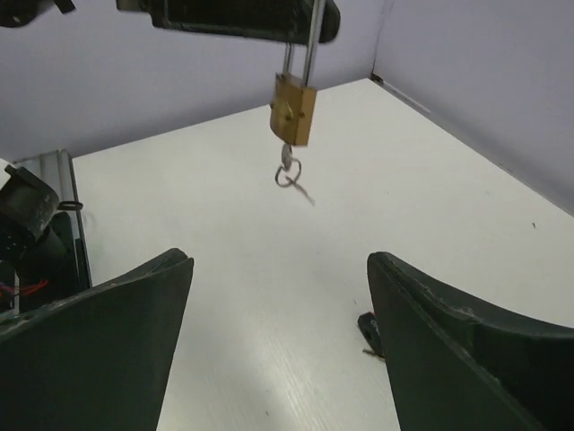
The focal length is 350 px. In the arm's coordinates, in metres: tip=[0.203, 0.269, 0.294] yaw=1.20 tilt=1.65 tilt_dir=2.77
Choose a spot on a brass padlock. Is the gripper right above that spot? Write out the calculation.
Brass padlock: pixel (294, 109)
Where the gripper would land: (285, 430)
Error right in the image ~ 0.007 m
Error up in the image ~ 0.048 m
Image right, in the arm's axes = (cos(yaw), sin(yaw)) = (cos(1.20), sin(1.20)) = (0.362, 0.932)
Image up, in the arm's axes = (-sin(yaw), cos(yaw)) = (-0.932, 0.362)
Move = error right * image right + error up * image up = 0.007 * (0.362, 0.932) + 0.048 * (-0.932, 0.362) = (-0.042, 0.024) m
Goal = tip + move = (0.203, 0.269) + (-0.042, 0.024) = (0.161, 0.293) m
Length of the move = sqrt((-0.042)**2 + 0.024**2) = 0.048 m
Lined up (within 0.02 m)? 0.048 >= 0.02, so no
